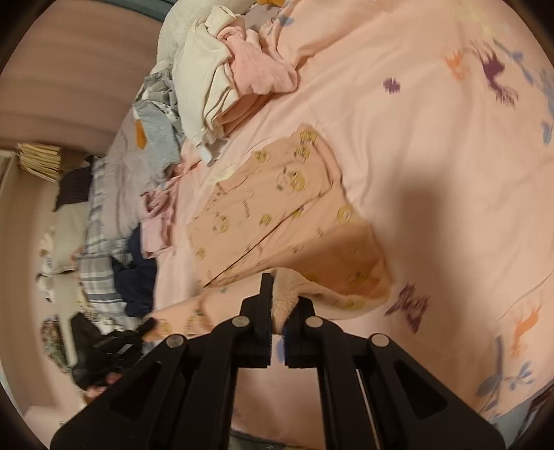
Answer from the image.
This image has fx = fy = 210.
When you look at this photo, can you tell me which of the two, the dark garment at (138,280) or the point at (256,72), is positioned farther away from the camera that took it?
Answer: dark garment at (138,280)
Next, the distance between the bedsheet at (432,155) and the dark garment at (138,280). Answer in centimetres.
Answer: 76.4
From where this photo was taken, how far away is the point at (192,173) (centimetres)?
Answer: 50.8
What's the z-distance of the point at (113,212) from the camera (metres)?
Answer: 0.732
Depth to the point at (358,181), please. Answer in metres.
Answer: 0.251
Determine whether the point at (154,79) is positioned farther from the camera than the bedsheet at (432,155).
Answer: yep
